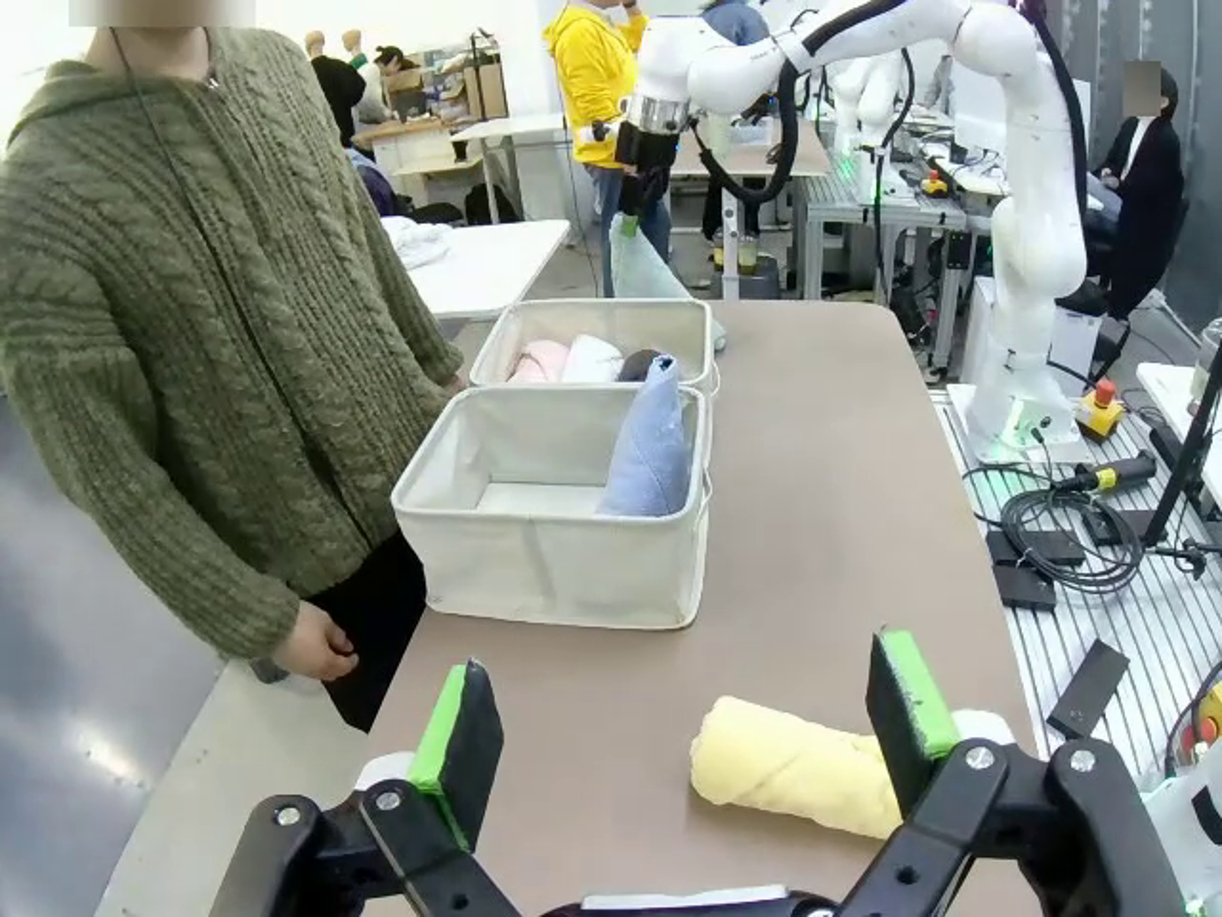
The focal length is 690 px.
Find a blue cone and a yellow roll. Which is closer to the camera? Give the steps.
Blue cone: pixel (650, 444), depth ≈ 66.2 cm
Yellow roll: pixel (793, 763), depth ≈ 44.8 cm
Depths: 44.8 < 66.2
Closer: yellow roll
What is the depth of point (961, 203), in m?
2.181
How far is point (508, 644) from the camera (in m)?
0.653
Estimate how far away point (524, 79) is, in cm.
379.6
